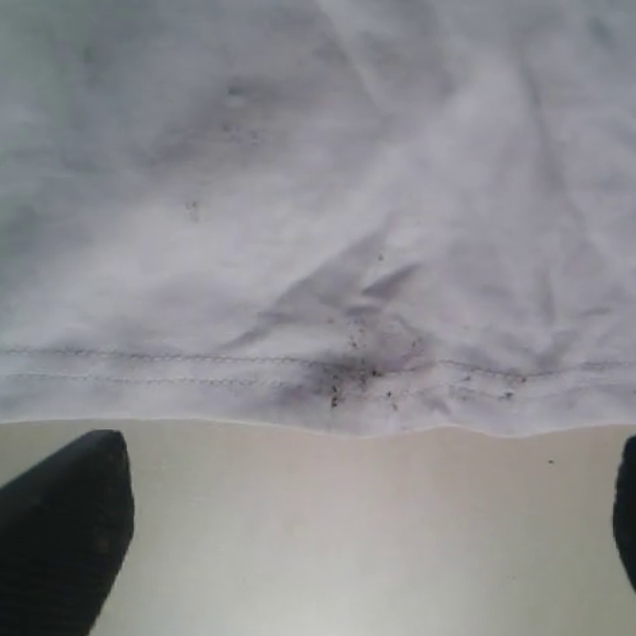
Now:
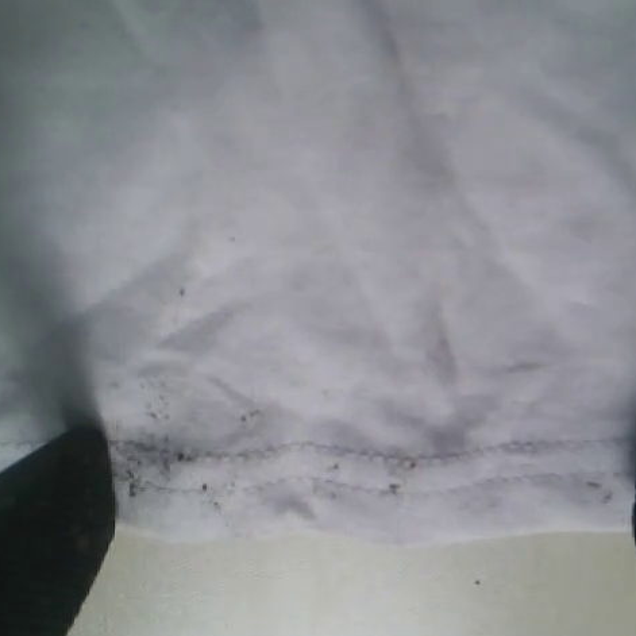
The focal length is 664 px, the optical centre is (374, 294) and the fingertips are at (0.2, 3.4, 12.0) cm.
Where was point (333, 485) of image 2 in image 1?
[465, 391]
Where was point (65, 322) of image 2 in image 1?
[301, 278]
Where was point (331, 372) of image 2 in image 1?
[472, 314]
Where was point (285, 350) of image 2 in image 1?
[442, 298]
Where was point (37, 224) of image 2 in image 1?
[291, 215]
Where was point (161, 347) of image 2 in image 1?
[363, 295]
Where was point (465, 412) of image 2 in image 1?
[558, 342]
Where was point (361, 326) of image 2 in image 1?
[495, 284]
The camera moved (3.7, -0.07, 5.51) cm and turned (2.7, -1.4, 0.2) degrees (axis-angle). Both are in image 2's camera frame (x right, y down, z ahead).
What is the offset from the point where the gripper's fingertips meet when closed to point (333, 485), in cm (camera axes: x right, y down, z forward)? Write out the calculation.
In image 1: (465, 391)
Lens distortion: small
With the camera's turn undone = (465, 391) rotated by (-2.7, 1.4, -0.2) degrees = (483, 423)
Parallax in x = 483 − 333 = 150 px
Pixels from centre = 483 − 374 = 109 px
Depth = (focal length × move right − pixels from centre × move ahead) ÷ parallax = (664 × 3.7 − 109 × 5.51) ÷ 150 = (2456.8 − 600.59) ÷ 150 = 1856.21 ÷ 150 = 12.4 cm
Right of the camera = (x − centre x) × depth ÷ focal length = (333 − 374) × 12.4 ÷ 664 = -0.8 cm
Down from the camera = (y − centre y) × depth ÷ focal length = (485 − 294) × 12.4 ÷ 664 = 3.6 cm
Offset = (right, down, depth) − fingertips = (-0.8, 3.6, 12.4) − (0.2, 3.4, 12.0) = (-1.0, 0.2, 0.4) cm
Would the fingertips close on that exact spot? yes
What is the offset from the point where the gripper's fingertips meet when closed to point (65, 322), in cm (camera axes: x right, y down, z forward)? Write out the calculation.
In image 1: (301, 278)
Lens distortion: small
With the camera's turn undone = (301, 278) rotated by (-2.7, 1.4, -0.2) degrees = (317, 310)
Parallax in x = 317 − 65 = 252 px
Pixels from centre = 317 − 374 = -57 px
Depth = (focal length × move right − pixels from centre × move ahead) ÷ parallax = (664 × 3.7 − (-57) × 5.51) ÷ 252 = (2456.8 − (-314.07)) ÷ 252 = 2770.87 ÷ 252 = 11.0 cm
Right of the camera = (x − centre x) × depth ÷ focal length = (65 − 374) × 11.0 ÷ 664 = -5.1 cm
Down from the camera = (y − centre y) × depth ÷ focal length = (322 − 294) × 11.0 ÷ 664 = 0.5 cm
Offset = (right, down, depth) − fingertips = (-5.1, 0.5, 11.0) − (0.2, 3.4, 12.0) = (-5.3, -2.9, -1.0) cm
Would the fingertips close on that exact spot? no
